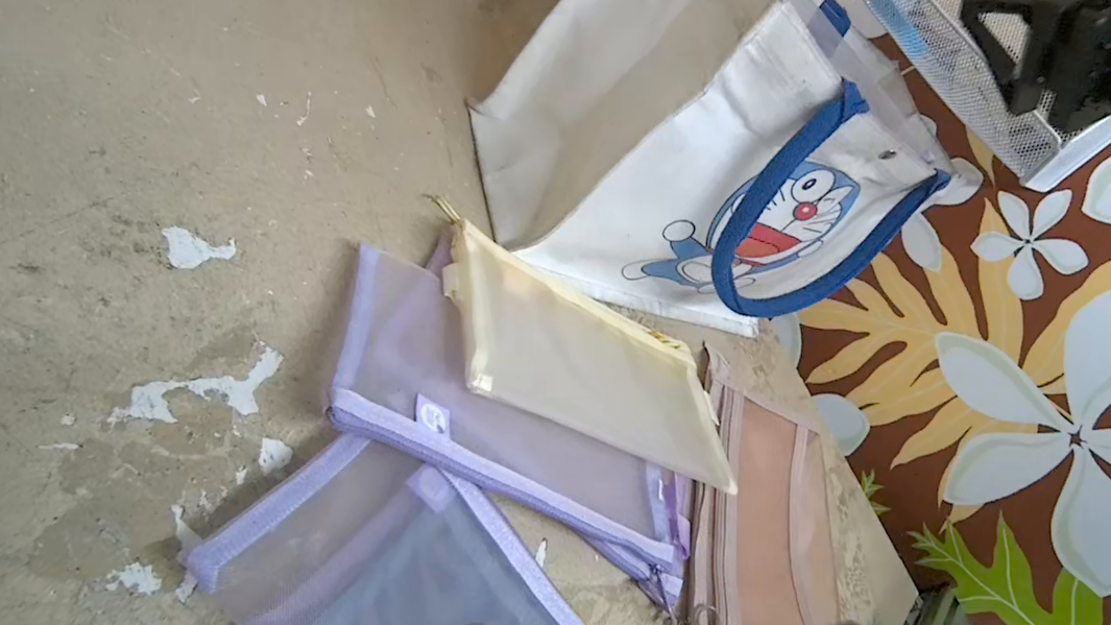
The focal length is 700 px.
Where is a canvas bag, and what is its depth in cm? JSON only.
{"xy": [697, 124], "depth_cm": 41.9}
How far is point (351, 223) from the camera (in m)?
0.39
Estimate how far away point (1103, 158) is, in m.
0.64
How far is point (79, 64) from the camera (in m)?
0.32
